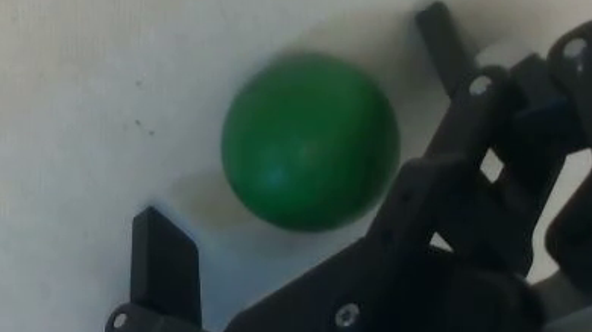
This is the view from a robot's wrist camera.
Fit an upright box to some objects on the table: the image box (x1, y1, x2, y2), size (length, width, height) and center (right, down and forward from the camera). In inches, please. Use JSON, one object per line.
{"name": "green ball", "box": [222, 55, 399, 230], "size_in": [1.6, 1.2, 1.6], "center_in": [0.1, -0.4, 9.1]}

